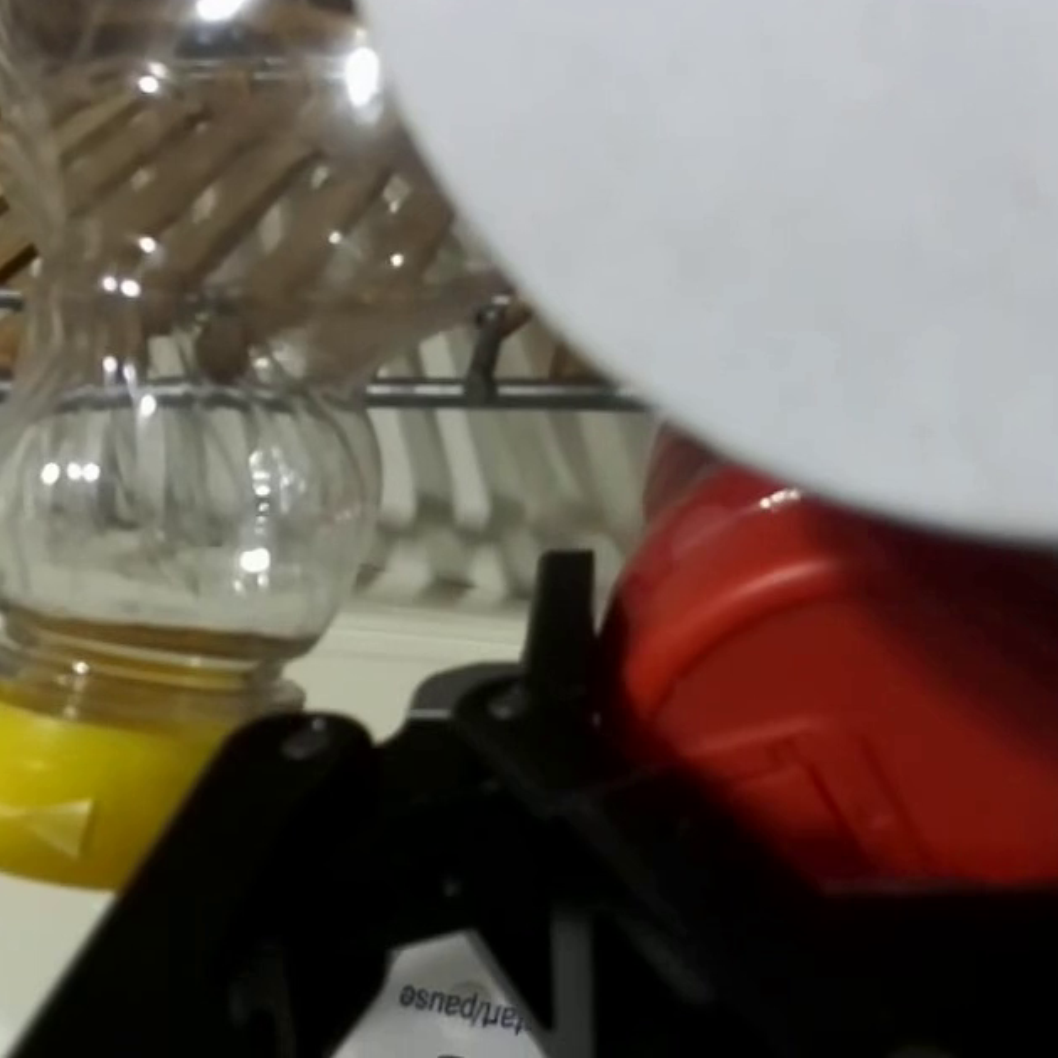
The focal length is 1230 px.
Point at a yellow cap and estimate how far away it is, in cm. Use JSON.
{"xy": [61, 791], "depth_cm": 11.7}
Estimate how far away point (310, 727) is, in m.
0.11
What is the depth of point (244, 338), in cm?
13.8
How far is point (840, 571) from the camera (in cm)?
12.2
